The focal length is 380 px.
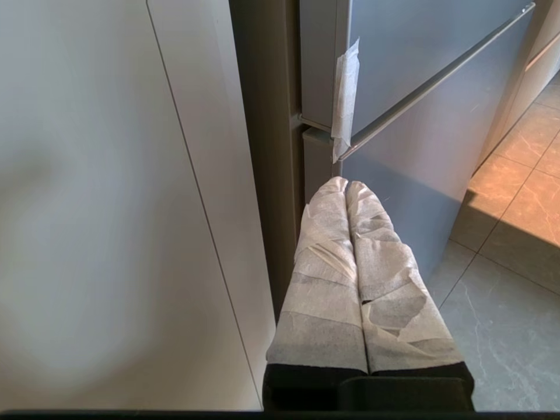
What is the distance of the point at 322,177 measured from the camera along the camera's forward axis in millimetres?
384

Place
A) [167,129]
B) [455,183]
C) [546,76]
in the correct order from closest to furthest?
[167,129], [455,183], [546,76]

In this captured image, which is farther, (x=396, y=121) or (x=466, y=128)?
(x=466, y=128)

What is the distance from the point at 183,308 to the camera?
42.1cm

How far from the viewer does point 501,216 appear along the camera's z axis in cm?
133.8

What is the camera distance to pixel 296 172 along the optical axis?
1.362 ft

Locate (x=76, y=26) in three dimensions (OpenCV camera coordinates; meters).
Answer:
(-0.113, -0.103, 0.225)

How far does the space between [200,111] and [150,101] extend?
0.149ft

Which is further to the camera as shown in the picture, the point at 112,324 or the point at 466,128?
the point at 466,128

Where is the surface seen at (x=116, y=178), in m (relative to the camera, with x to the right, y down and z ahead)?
(-0.118, -0.023, 0.288)

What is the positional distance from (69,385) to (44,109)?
0.247m

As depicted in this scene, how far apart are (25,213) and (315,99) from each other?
0.744 ft

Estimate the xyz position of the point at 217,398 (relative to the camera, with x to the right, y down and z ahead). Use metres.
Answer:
(-0.095, 0.289, 0.593)

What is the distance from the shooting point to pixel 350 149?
36.4 cm

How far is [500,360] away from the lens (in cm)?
98.6

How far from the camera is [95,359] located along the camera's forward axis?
1.179ft

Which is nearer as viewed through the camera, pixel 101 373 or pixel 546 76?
pixel 101 373

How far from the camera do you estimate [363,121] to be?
36.9 cm

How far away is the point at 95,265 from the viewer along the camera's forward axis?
311 mm

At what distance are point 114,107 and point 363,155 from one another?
229mm

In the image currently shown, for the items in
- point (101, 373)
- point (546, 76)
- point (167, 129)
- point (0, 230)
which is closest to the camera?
point (0, 230)

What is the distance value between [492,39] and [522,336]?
0.852 meters

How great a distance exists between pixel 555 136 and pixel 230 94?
1.860m
